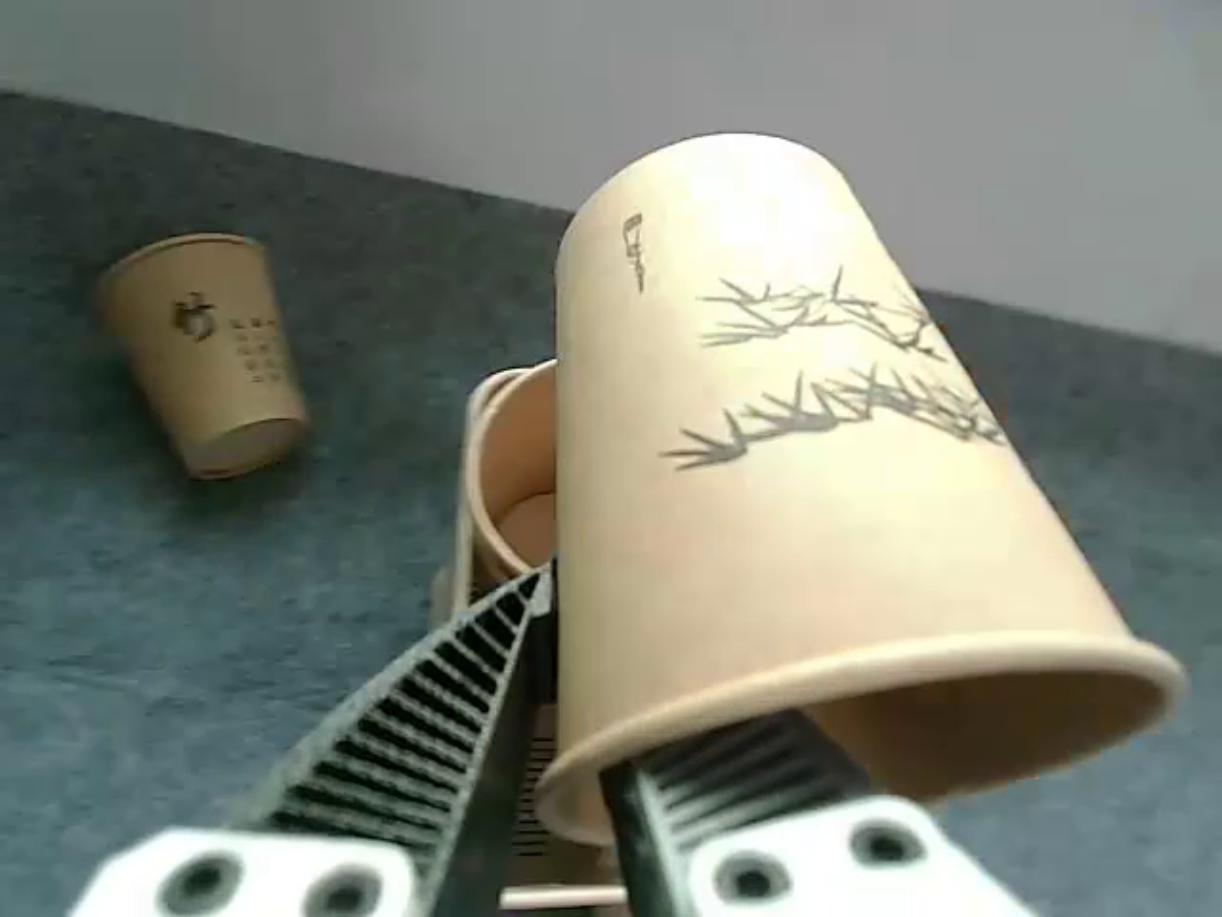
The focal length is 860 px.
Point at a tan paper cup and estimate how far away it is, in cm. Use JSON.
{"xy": [188, 304], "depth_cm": 35.8}
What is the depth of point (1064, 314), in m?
0.581
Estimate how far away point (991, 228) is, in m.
0.516
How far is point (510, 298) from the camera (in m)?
0.482
